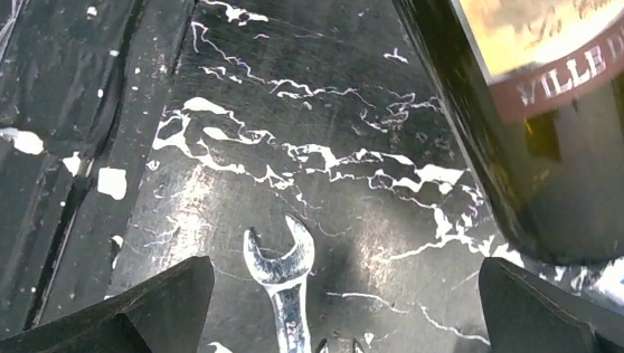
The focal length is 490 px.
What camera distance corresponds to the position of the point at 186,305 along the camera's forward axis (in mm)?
128

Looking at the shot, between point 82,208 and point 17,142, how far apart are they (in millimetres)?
56

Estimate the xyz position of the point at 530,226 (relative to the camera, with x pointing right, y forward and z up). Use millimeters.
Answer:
(82, 175, -19)

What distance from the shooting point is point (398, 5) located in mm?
174

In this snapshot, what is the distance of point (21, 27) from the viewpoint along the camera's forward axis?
1.047 ft

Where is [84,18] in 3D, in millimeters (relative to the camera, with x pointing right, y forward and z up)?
(-142, 322, 99)

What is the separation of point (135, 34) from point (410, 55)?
17.8 cm

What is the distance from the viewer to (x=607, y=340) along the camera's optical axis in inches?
2.95

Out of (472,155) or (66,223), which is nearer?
(472,155)

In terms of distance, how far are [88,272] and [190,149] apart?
9.7 cm

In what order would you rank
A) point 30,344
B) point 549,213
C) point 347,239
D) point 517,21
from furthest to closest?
1. point 347,239
2. point 549,213
3. point 517,21
4. point 30,344

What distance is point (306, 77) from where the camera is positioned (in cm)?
31.8

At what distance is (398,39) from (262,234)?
0.16m

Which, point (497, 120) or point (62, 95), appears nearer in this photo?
point (497, 120)

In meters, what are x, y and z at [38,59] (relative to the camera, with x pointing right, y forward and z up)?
(-0.169, 0.318, 0.072)

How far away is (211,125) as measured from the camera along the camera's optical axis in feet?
1.03

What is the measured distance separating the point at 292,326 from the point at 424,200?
0.380ft

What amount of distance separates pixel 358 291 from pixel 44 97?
0.23m

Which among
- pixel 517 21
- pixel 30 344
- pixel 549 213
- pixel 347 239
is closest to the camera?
pixel 30 344

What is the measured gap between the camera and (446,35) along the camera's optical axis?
0.513ft

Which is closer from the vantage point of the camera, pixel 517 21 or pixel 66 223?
pixel 517 21

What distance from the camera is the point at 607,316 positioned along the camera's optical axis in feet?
0.29

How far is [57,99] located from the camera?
12.43 inches
